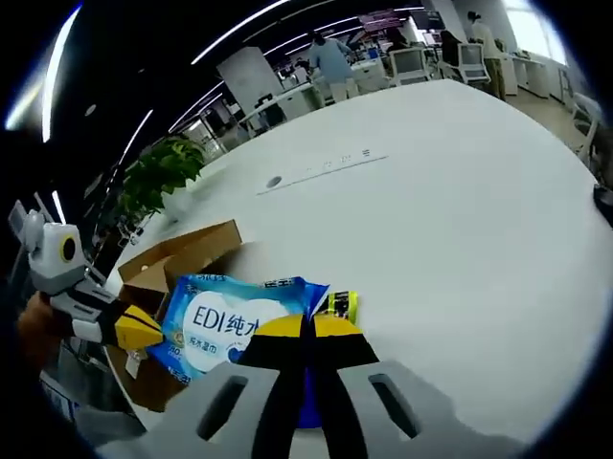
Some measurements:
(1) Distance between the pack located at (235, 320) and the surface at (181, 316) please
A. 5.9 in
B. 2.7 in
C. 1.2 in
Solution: B
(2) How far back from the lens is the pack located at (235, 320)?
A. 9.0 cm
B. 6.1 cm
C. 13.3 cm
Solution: C
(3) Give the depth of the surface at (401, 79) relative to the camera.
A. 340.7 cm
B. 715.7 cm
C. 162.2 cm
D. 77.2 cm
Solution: C
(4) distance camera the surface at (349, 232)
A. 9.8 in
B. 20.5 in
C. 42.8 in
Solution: A
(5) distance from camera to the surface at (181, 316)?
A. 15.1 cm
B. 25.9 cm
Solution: A
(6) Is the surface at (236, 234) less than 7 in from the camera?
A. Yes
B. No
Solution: B
